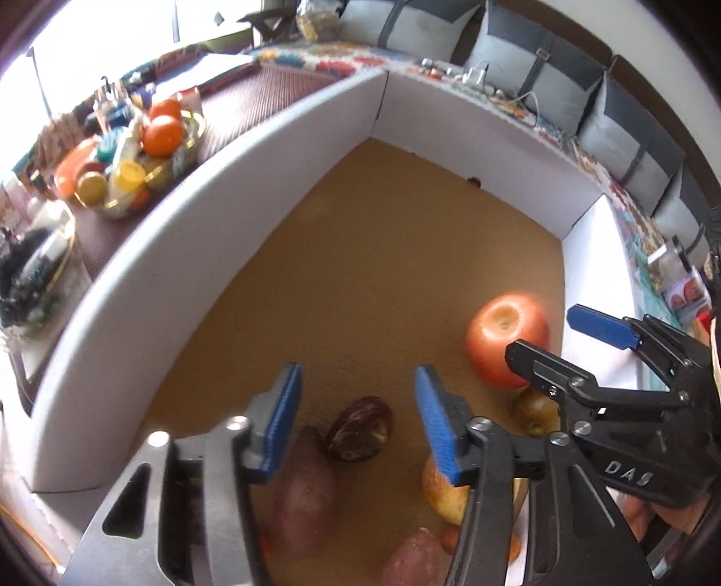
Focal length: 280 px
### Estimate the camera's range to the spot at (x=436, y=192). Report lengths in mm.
approximately 273 mm

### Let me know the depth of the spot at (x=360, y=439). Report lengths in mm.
approximately 133 mm

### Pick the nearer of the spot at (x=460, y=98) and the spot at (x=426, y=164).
the spot at (x=460, y=98)

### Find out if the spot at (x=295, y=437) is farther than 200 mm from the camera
no

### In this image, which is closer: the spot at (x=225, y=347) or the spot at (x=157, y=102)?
the spot at (x=225, y=347)

